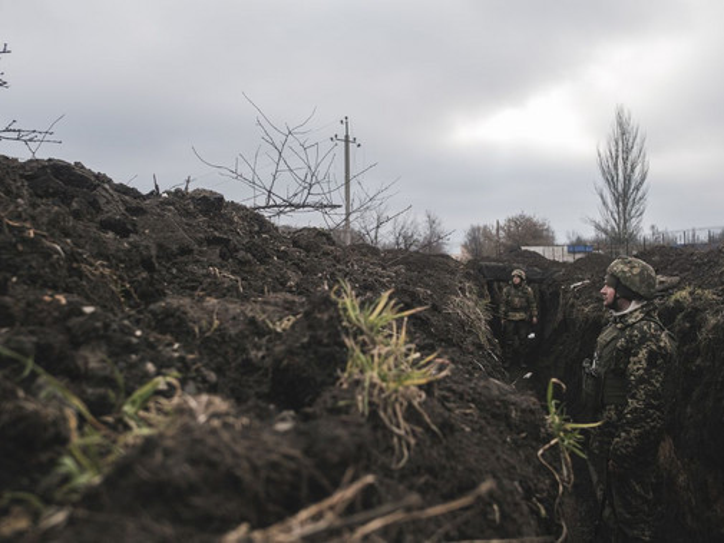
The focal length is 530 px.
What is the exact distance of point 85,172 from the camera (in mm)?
3598

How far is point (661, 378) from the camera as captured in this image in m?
3.79

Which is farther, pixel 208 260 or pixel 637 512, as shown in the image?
pixel 637 512

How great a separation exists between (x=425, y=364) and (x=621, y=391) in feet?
8.58

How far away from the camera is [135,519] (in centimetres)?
95

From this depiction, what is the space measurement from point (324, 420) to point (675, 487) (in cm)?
424

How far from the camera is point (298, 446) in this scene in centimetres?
119

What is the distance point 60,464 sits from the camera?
110 cm

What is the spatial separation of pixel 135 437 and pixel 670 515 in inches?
185

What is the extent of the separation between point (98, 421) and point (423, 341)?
1.50 m

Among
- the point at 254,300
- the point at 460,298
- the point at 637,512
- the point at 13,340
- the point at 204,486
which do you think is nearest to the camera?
the point at 204,486

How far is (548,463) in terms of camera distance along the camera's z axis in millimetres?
2086

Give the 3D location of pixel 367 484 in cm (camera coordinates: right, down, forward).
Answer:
(1, 49, 121)

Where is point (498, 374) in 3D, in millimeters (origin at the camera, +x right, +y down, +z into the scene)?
(1050, 796, 4007)

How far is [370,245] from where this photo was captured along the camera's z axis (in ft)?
25.5

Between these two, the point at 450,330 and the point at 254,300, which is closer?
the point at 254,300

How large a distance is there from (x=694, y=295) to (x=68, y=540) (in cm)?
718

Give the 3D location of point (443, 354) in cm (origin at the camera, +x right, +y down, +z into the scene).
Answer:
(38, 39, 245)

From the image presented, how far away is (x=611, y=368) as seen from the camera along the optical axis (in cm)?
404

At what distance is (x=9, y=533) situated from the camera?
0.92 meters

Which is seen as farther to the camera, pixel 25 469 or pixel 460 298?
pixel 460 298

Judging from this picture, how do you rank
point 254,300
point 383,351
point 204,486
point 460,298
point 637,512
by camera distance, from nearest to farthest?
point 204,486 < point 383,351 < point 254,300 < point 637,512 < point 460,298

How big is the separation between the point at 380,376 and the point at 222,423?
0.55 metres
